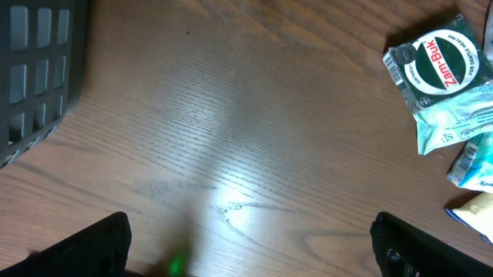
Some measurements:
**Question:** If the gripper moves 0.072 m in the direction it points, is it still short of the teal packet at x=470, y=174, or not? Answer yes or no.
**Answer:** Yes.

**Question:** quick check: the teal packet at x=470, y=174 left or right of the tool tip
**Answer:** Right.

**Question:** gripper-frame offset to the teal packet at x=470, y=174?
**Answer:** Right by 0.238 m, down by 0.078 m, forward by 0.151 m.

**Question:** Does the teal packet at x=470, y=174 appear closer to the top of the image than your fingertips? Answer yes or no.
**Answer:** Yes.

